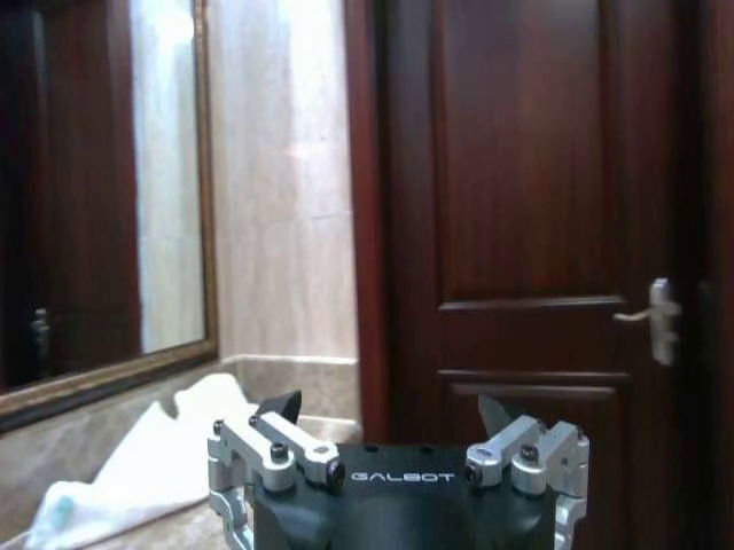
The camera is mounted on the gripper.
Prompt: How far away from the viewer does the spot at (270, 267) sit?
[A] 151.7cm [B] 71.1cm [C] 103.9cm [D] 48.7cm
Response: C

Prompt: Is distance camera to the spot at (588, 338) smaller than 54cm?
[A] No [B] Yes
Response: A

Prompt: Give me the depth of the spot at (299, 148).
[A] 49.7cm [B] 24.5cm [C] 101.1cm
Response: C

